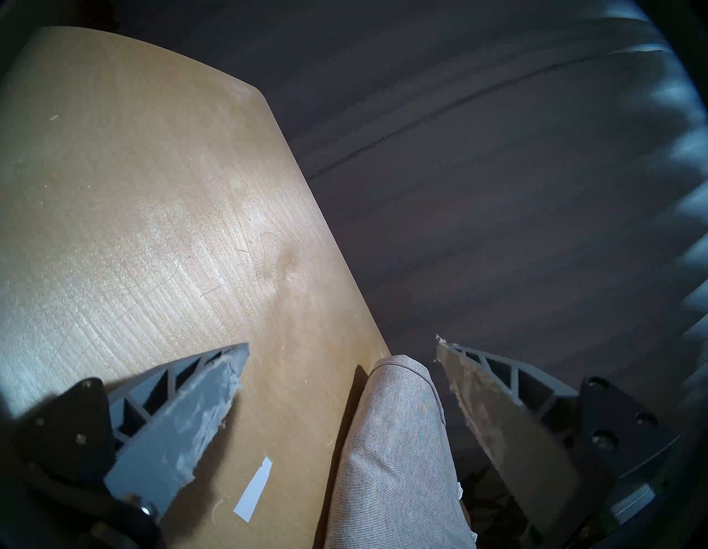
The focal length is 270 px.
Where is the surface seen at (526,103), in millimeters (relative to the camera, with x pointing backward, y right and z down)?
(-746, 570, -539)

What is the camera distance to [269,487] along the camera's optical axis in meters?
0.17

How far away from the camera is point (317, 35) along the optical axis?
31.25 inches

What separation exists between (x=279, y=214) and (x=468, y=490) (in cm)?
152.4

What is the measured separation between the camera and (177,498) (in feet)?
0.36

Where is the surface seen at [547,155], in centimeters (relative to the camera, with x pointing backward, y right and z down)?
(-78.1, 65.0, -38.2)

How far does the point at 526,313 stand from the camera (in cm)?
95.5

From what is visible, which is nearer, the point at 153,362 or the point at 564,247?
the point at 153,362

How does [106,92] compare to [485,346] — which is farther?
[485,346]

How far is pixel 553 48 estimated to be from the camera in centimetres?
66.0

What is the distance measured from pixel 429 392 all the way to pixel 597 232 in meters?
0.95

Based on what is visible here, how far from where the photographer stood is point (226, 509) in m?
0.13

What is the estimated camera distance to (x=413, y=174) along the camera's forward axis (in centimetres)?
88.9

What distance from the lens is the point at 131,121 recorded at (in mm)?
163

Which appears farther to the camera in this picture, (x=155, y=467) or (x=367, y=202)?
(x=367, y=202)

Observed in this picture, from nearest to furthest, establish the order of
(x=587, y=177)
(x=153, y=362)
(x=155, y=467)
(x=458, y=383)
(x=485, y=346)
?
(x=155, y=467), (x=458, y=383), (x=153, y=362), (x=587, y=177), (x=485, y=346)

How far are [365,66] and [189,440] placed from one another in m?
1.03

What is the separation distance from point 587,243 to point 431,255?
0.56m

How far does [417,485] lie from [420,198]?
0.83 metres

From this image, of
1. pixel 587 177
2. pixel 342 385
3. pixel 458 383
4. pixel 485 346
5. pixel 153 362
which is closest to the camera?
pixel 458 383

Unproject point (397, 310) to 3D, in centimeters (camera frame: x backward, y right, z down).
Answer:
(-105.9, 19.3, 14.7)

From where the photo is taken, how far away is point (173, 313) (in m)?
0.16

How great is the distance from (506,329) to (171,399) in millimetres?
1147
